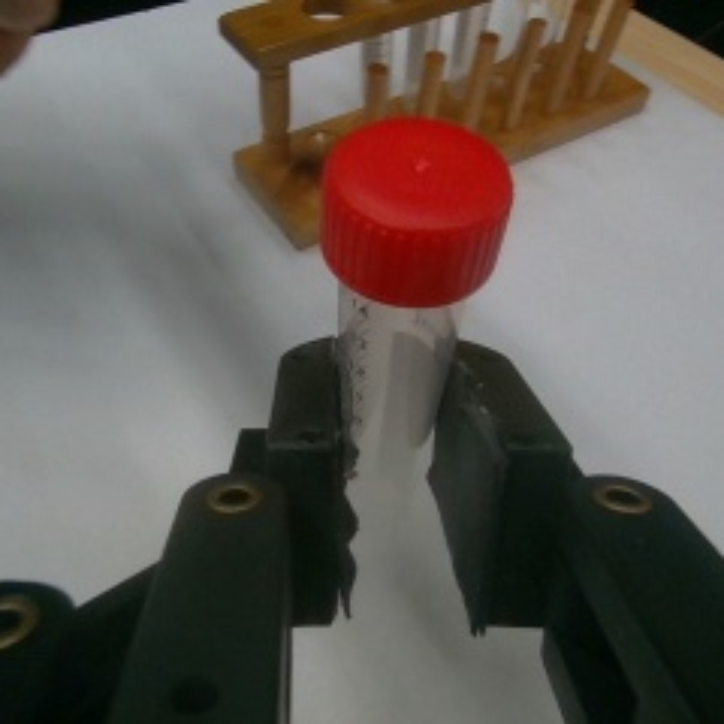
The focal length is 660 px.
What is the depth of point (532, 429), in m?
0.076
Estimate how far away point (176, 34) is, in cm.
42.9
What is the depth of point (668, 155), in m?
0.366
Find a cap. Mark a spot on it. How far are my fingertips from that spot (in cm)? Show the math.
Where the fingertips would meet: at (376, 411), depth ≈ 11.2 cm
Cap: at (417, 179), depth ≈ 6.2 cm
Ahead = object depth - fingertip depth = 6.2 - 11.2 = -5.0 cm
Right of the fingertips ≈ 0.0 cm
Down from the fingertips ≈ -2.6 cm
Total distance = √(ahead² + right² + down²) = √((-5.0)² + 0.0² + (-2.6)²) = 5.6 cm
